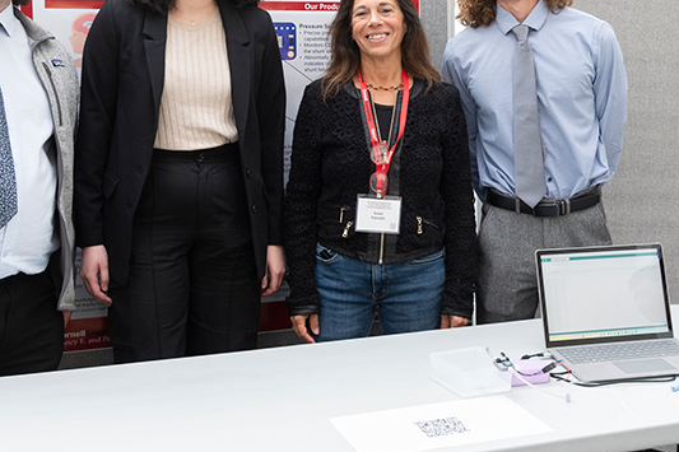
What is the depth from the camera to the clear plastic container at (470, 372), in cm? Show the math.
Edge pixels: (437, 382), (510, 372)
Actual size parallel to the image plane: about 15.0 cm
Size in pixels = sqrt((510 - 437)^2 + (382 - 372)^2) = 74 px
Focal length: about 830 px
Distance from the camera = focal length * actual size / size in pixels = 830 * 15.0 / 74 = 168.2 cm
